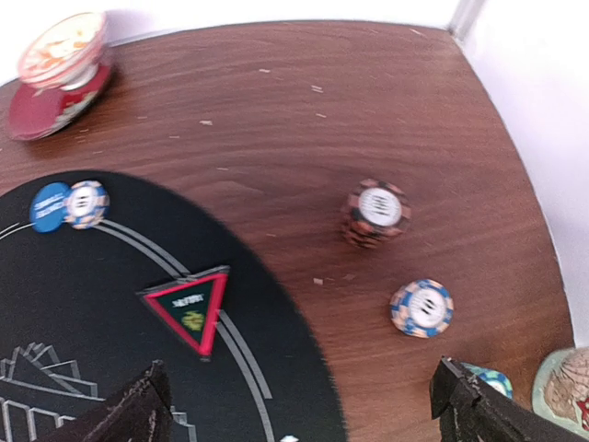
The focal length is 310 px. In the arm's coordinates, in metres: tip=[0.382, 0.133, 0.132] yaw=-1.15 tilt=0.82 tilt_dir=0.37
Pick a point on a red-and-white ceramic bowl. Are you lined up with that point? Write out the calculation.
Red-and-white ceramic bowl: pixel (62, 63)
Spot straight below the gripper: (296, 364)
Error right in the picture ≈ -0.225 m
Error up in the picture ≈ 0.237 m
Picture right, in the arm's axes = (cos(yaw), sin(yaw)) = (cos(-1.15), sin(-1.15)) = (0.408, -0.913)
Picture up, in the arm's axes = (-sin(yaw), cos(yaw)) = (0.913, 0.408)
Move = error right × picture right + error up × picture up = -0.225 × (0.408, -0.913) + 0.237 × (0.913, 0.408) = (0.125, 0.302) m
New position = tip + move = (0.382, 0.133) + (0.125, 0.302) = (0.507, 0.435) m
Length of the move = √(0.125² + 0.302²) = 0.327 m
Lined up (within 0.02 m)? 0.327 ≥ 0.02, so no
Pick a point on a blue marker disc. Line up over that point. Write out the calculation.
Blue marker disc: pixel (48, 207)
Spot straight below the gripper: (296, 364)
Error right in the picture ≈ -0.228 m
Error up in the picture ≈ 0.113 m
Picture right, in the arm's axes = (cos(yaw), sin(yaw)) = (cos(-1.15), sin(-1.15)) = (0.408, -0.913)
Picture up, in the arm's axes = (-sin(yaw), cos(yaw)) = (0.913, 0.408)
Move = error right × picture right + error up × picture up = -0.228 × (0.408, -0.913) + 0.113 × (0.913, 0.408) = (0.010, 0.254) m
New position = tip + move = (0.382, 0.133) + (0.010, 0.254) = (0.392, 0.387) m
Length of the move = √(0.010² + 0.254²) = 0.254 m
Already lined up (within 0.02 m)? 0.254 ≥ 0.02, so no
